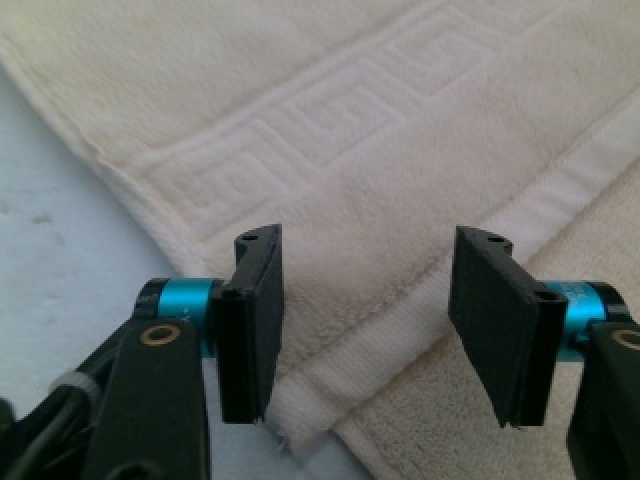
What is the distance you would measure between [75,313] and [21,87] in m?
0.10

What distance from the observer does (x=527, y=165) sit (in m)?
0.14

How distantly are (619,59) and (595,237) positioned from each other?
0.285 feet

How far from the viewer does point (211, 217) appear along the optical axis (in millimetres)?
136

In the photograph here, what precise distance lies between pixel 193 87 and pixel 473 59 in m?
0.11

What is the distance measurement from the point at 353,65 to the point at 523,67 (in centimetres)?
6.6

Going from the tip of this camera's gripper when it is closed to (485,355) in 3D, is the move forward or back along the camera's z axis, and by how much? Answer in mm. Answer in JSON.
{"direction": "back", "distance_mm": 31}

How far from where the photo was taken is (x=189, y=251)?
11.5cm

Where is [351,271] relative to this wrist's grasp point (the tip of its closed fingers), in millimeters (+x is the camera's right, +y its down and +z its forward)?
(-2, 2, 13)

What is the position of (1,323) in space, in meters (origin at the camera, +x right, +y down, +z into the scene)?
(-0.089, 0.023, 0.121)

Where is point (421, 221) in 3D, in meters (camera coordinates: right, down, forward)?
(0.031, -0.006, 0.134)

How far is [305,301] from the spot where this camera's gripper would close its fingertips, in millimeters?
19

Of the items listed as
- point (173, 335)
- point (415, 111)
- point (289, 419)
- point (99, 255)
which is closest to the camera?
point (173, 335)

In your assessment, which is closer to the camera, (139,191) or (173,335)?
(173,335)

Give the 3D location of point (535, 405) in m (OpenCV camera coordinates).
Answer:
(0.035, 0.027, 0.071)

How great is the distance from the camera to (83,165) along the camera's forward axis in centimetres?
14.7

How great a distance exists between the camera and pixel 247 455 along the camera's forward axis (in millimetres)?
104

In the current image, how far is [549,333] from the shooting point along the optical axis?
67 millimetres

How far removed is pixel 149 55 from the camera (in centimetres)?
17.3

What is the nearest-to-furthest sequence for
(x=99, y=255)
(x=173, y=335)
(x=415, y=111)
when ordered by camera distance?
(x=173, y=335) → (x=99, y=255) → (x=415, y=111)

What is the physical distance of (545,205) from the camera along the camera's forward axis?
0.448 feet

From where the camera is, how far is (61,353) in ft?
0.38

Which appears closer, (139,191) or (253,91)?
(139,191)

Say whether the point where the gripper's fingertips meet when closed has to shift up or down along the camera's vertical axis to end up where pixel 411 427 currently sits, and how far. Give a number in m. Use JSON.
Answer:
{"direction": "down", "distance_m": 0.039}

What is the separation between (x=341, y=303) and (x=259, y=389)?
0.04m

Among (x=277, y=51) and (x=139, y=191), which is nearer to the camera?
(x=139, y=191)

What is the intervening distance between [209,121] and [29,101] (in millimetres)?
68
